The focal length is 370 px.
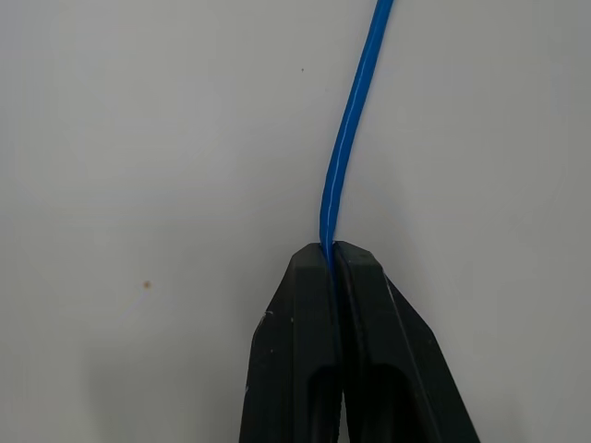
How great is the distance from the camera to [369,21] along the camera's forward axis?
0.112m

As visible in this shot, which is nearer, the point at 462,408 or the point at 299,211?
the point at 462,408

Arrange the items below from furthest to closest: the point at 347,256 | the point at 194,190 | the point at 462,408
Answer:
the point at 194,190
the point at 347,256
the point at 462,408

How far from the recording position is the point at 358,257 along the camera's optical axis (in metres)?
0.081

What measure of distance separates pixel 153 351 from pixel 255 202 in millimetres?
50

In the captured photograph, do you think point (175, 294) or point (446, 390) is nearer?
point (446, 390)

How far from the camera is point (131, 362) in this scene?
0.100m

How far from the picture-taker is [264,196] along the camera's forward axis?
0.105 metres

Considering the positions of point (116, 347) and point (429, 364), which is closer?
point (429, 364)

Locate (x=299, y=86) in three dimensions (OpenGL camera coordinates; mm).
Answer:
(2, 40, -108)

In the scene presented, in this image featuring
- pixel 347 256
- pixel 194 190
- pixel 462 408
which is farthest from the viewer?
pixel 194 190

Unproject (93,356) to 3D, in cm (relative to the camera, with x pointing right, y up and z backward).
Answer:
(-5.5, -3.7, -9.9)

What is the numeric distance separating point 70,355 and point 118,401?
0.060 feet

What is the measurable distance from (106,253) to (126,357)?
30 mm

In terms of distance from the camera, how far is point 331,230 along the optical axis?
0.344ft

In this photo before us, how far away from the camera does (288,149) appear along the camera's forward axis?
0.349 feet

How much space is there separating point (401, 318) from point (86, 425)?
0.297 feet

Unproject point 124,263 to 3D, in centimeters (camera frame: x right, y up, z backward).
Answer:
(-4.7, -1.2, -10.1)

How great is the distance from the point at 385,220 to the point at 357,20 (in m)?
0.062

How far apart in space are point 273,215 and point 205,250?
0.022 m

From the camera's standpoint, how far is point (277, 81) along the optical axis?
0.352 feet

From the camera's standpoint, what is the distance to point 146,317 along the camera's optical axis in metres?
0.101

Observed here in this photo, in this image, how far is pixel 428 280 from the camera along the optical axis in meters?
0.115
